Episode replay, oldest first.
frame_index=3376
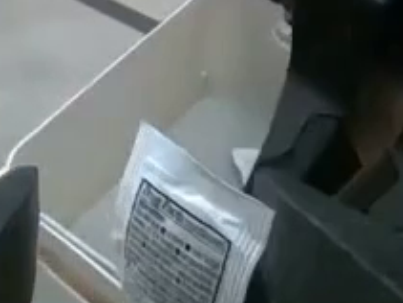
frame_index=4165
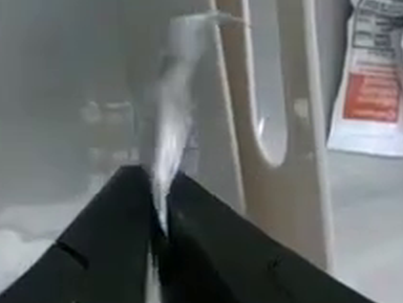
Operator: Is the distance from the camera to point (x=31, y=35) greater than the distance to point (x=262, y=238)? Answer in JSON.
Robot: {"estimate": true}
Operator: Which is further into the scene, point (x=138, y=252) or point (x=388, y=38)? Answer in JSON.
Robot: {"estimate": "point (x=388, y=38)"}
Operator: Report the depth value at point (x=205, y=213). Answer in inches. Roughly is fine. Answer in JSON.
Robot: {"estimate_in": 3}
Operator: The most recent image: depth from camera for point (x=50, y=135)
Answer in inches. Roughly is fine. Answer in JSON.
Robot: {"estimate_in": 7}
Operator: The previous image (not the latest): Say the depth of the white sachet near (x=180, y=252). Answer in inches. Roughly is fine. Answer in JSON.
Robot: {"estimate_in": 4}
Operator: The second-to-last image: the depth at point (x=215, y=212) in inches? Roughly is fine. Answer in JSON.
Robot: {"estimate_in": 4}
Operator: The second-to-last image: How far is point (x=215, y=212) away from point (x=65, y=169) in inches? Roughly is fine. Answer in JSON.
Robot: {"estimate_in": 8}
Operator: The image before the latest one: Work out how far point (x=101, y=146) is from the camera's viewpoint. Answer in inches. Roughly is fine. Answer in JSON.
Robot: {"estimate_in": 13}
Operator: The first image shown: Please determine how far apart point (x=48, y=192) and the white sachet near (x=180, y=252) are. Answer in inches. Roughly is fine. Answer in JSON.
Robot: {"estimate_in": 8}
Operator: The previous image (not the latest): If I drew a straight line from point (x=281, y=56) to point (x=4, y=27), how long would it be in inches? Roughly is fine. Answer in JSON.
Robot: {"estimate_in": 63}
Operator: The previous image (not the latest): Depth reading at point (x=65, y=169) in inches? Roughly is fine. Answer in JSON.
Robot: {"estimate_in": 12}
